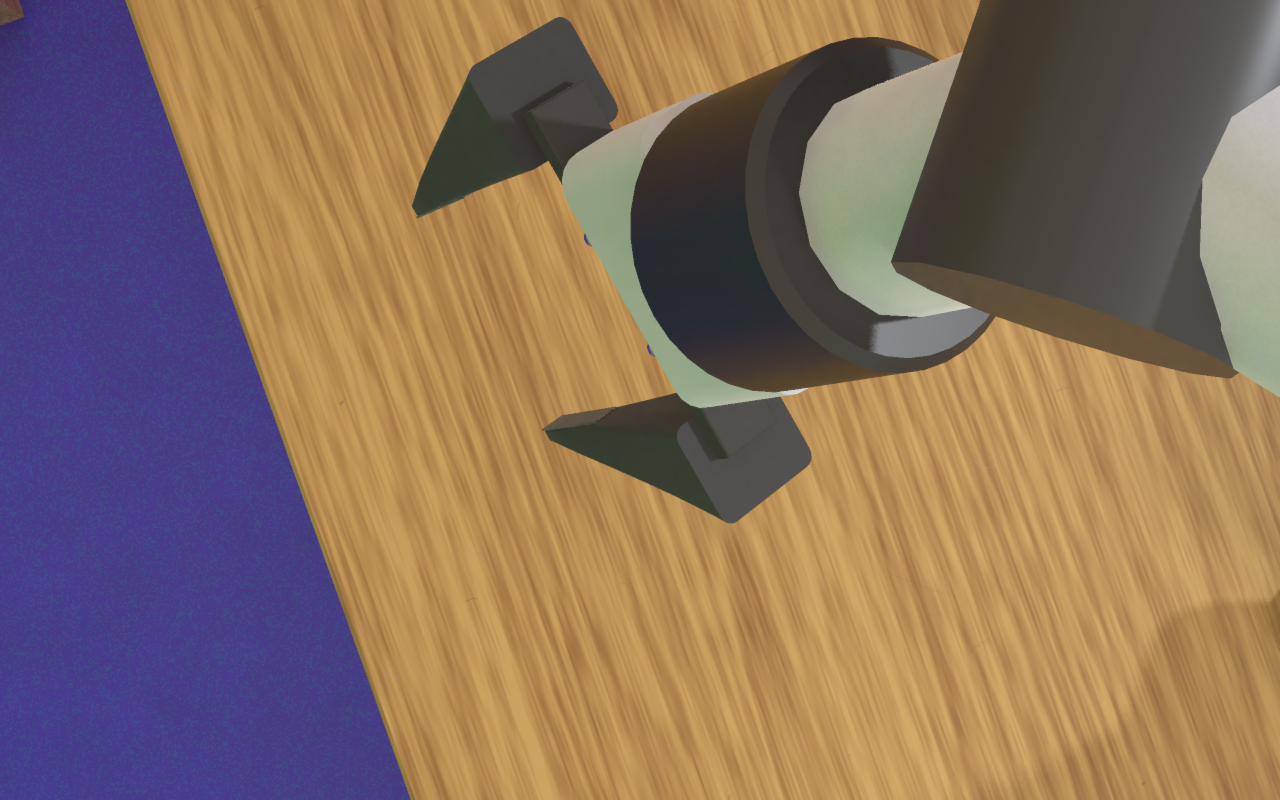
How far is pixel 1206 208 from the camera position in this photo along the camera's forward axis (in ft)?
1.033

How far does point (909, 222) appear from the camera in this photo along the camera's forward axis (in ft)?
1.128

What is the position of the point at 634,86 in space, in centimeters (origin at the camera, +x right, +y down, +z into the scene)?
(-0.2, -11.8, 70.4)

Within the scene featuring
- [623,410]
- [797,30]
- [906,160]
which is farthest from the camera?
[797,30]

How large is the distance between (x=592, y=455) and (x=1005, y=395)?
19.8 cm

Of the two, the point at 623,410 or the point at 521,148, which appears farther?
the point at 623,410

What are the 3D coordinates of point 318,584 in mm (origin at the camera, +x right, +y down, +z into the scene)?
(-244, 140, 1420)

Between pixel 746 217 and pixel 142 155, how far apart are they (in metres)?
1.110

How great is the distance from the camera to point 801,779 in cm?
70.6

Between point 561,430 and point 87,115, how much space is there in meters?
0.943

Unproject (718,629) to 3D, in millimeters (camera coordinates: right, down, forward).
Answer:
(30, 87, 705)

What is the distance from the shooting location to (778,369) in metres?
0.423

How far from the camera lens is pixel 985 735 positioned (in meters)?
0.706

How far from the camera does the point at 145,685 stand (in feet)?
4.659

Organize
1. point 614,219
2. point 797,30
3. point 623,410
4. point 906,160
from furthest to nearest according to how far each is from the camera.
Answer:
1. point 797,30
2. point 623,410
3. point 614,219
4. point 906,160

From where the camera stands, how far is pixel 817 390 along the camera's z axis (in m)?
0.705

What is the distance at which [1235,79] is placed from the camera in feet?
1.031

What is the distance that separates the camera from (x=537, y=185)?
70.4cm

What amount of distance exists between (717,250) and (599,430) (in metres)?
0.167

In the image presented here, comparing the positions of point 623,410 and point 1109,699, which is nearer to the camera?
point 623,410

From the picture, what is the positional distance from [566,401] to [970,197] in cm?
38.9

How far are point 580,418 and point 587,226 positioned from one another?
114 millimetres

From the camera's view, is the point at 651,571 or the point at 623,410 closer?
the point at 623,410
